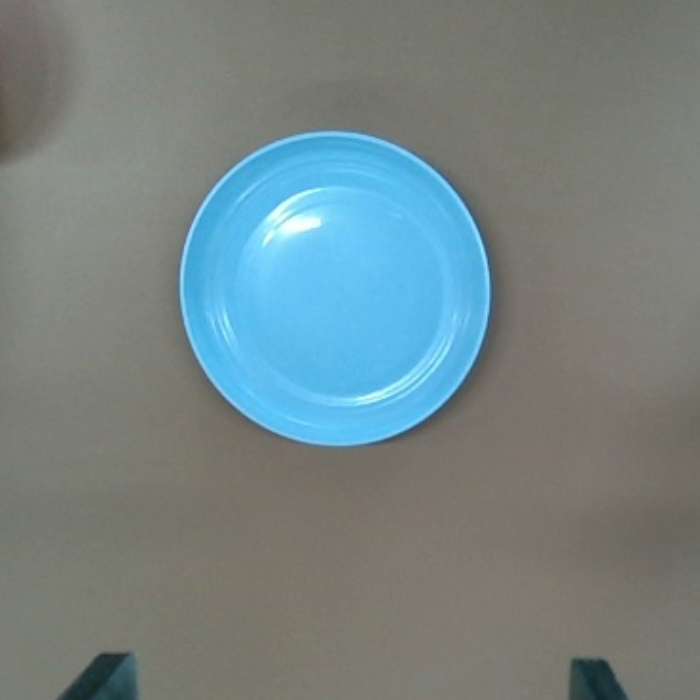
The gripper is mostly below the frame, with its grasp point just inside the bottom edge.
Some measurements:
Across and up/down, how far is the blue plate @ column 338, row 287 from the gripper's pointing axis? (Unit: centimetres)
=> 3.2 cm left; 10.2 cm up
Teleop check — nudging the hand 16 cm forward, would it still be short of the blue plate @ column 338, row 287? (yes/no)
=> yes
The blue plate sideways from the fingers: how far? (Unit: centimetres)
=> 3.2 cm left
